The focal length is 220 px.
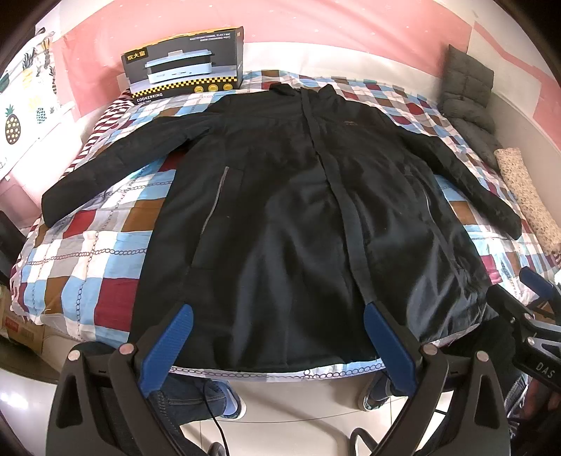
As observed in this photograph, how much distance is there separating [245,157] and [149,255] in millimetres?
216

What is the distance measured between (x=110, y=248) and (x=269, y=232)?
234 mm

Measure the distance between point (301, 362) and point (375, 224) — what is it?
0.611 ft

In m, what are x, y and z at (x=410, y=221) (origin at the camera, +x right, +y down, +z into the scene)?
(0.187, -0.029, 0.263)

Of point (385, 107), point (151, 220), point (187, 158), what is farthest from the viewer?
point (385, 107)

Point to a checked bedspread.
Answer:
[80, 260]

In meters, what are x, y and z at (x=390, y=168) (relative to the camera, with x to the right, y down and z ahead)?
(0.202, -0.130, 0.333)

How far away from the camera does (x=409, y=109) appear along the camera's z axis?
0.657m

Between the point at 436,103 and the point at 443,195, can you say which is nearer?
the point at 443,195

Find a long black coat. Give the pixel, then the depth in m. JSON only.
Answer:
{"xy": [298, 210], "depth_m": 0.257}

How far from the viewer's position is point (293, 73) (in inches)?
27.15

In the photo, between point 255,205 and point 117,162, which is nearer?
point 255,205

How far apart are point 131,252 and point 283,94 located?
52.9cm

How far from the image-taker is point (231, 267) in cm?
21.3

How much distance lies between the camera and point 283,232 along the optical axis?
23.8cm

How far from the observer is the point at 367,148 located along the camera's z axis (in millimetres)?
374

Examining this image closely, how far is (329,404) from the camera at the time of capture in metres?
0.485

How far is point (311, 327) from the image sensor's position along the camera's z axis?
19.0 cm

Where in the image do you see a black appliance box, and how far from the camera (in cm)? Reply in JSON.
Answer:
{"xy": [182, 67], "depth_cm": 49.6}

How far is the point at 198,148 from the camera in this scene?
1.112 ft
